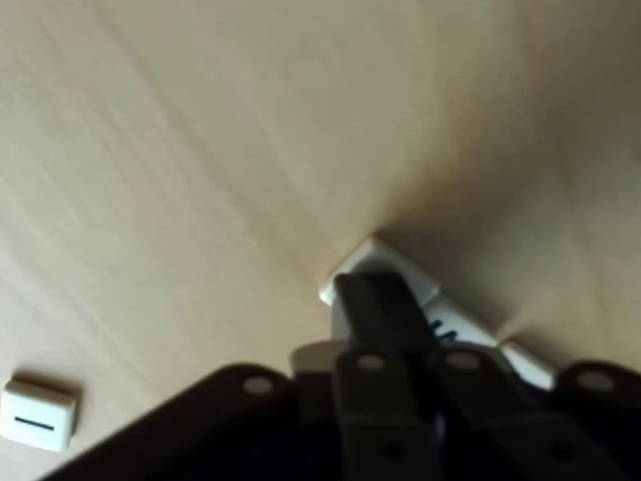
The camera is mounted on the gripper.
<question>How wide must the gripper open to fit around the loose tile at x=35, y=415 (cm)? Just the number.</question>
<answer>1.9</answer>
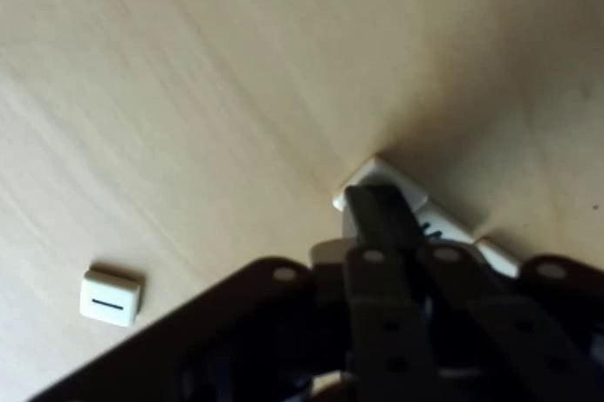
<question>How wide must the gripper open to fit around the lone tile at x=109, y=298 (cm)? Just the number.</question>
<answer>1.8</answer>
